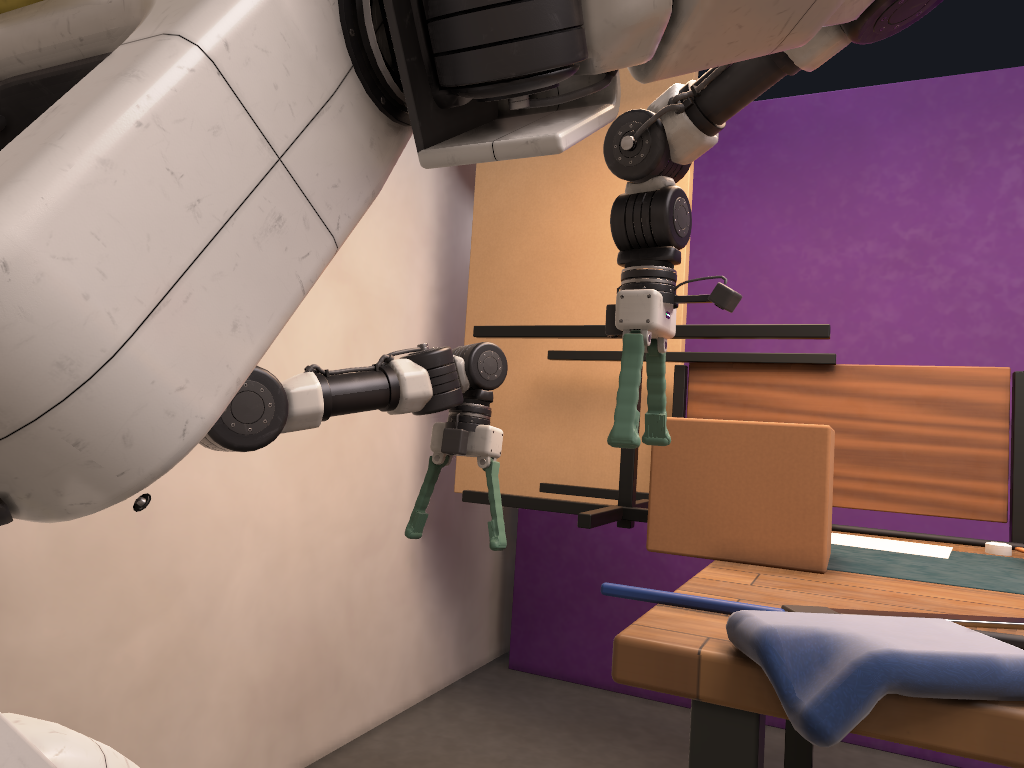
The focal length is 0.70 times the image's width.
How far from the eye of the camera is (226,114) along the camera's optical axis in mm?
413

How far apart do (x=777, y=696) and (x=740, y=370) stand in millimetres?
1312

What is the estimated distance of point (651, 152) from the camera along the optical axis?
2.588ft

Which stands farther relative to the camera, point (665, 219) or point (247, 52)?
point (665, 219)

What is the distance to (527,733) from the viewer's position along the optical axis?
2283 mm

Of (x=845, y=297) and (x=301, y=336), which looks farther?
(x=845, y=297)

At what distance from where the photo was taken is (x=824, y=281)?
2.511 m

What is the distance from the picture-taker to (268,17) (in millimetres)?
428

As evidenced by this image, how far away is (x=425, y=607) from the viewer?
2.503 metres

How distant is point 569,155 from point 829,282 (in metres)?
1.030

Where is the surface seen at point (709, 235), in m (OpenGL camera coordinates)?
(0.730, 0.549, -2.693)

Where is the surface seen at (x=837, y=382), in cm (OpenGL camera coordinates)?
(77.7, 0.4, -174.0)

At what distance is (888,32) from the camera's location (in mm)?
676

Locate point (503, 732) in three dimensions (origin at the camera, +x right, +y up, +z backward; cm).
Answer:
(-2.7, -109.0, -227.9)

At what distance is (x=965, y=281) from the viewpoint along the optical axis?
7.650 ft

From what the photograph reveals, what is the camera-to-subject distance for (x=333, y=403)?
92.6 cm

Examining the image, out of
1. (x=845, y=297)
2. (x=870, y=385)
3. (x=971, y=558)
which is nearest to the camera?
(x=971, y=558)

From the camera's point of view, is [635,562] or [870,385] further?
[635,562]

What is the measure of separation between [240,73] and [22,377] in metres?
0.203

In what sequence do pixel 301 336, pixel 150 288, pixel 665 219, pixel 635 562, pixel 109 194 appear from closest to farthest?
1. pixel 109 194
2. pixel 150 288
3. pixel 665 219
4. pixel 301 336
5. pixel 635 562

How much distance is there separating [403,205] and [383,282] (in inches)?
10.78

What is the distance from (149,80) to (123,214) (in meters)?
0.072

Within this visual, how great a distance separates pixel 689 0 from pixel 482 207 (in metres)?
1.834
